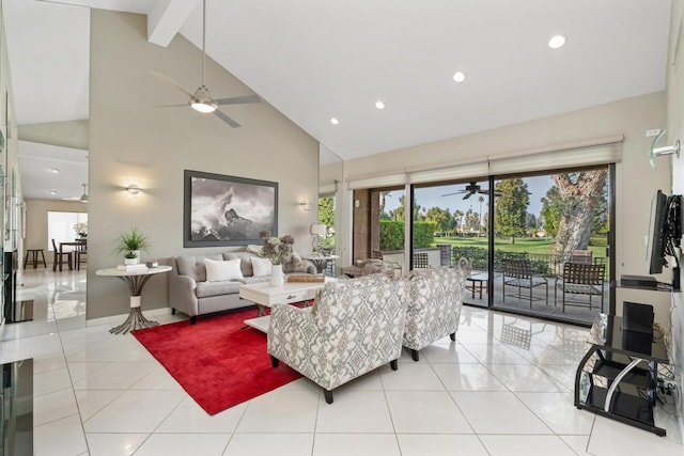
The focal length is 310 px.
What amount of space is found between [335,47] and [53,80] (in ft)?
12.2

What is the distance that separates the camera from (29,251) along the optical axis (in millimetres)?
4730

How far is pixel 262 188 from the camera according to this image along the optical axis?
247 inches

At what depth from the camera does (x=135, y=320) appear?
424cm

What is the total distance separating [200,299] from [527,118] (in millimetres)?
5411

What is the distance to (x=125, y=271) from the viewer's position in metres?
3.95

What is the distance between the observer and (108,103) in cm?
440

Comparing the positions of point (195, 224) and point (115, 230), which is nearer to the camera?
point (115, 230)

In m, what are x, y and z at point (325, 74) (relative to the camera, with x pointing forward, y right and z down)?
(4.99, -0.26, -2.44)

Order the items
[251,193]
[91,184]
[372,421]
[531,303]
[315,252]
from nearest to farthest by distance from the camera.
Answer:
[372,421]
[91,184]
[531,303]
[251,193]
[315,252]

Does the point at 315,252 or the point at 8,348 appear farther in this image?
the point at 315,252

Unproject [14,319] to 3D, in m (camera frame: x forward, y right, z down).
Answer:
(4.32, -4.50, 1.26)

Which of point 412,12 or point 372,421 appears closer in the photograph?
point 372,421

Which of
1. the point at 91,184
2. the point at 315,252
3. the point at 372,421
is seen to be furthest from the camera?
the point at 315,252

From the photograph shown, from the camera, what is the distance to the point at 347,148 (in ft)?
23.1

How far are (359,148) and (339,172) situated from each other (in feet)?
3.17

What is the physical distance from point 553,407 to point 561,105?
385 centimetres

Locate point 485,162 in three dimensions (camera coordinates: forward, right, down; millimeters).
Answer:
(5148, 2351, -1066)

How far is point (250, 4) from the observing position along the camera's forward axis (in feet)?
13.5

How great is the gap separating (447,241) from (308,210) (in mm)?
3080

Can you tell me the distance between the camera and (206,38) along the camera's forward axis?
5020 millimetres

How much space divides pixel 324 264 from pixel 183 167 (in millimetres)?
3385

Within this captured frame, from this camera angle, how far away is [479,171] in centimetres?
523
